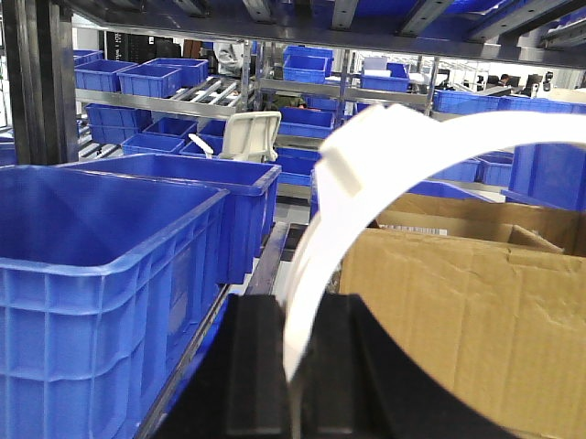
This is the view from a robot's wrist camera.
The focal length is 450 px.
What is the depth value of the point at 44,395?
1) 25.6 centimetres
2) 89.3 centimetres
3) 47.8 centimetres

1) 25.6 centimetres

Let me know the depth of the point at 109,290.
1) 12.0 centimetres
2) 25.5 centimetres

2) 25.5 centimetres

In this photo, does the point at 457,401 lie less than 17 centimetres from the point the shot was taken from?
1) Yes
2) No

1) Yes

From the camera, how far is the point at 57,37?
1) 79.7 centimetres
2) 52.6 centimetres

1) 79.7 centimetres

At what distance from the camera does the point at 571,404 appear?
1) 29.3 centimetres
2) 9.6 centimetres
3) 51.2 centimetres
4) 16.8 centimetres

1) 29.3 centimetres

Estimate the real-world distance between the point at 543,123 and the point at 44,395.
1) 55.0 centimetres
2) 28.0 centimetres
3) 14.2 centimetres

2) 28.0 centimetres

